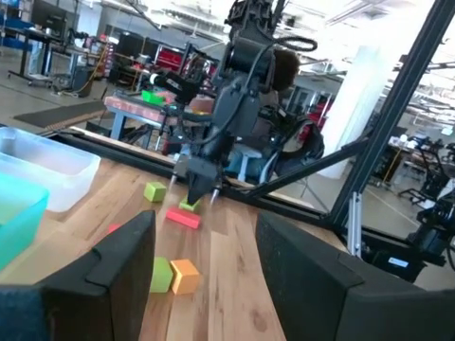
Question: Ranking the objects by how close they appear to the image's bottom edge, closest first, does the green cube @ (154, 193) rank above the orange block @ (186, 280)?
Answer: no

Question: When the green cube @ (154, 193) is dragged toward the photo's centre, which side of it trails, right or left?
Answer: left

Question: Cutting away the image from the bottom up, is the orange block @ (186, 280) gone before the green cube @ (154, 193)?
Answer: yes

